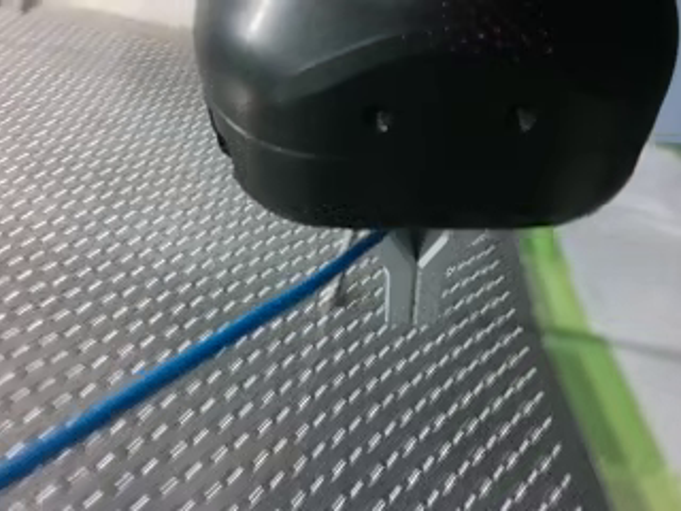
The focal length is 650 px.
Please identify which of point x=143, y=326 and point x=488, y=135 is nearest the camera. The closer one is point x=488, y=135.
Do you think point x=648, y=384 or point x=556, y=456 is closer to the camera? Looks like point x=556, y=456.
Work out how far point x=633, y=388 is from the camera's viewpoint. Looks like 428mm.
